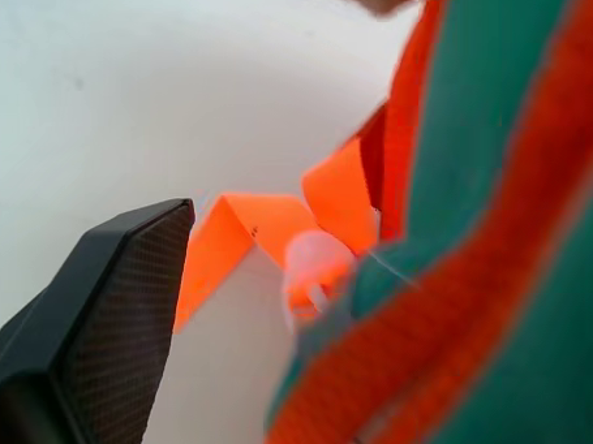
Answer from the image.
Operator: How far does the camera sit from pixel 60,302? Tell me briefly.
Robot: Close to 67 millimetres.
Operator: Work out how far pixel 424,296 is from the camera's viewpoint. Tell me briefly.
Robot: Its depth is about 70 millimetres.
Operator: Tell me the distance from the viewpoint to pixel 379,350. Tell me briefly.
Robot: Its depth is about 75 millimetres.
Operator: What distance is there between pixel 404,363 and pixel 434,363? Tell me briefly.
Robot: It comes to 5 millimetres.
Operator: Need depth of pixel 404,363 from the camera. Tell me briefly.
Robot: Roughly 74 millimetres.
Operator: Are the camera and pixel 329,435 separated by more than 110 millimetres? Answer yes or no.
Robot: No
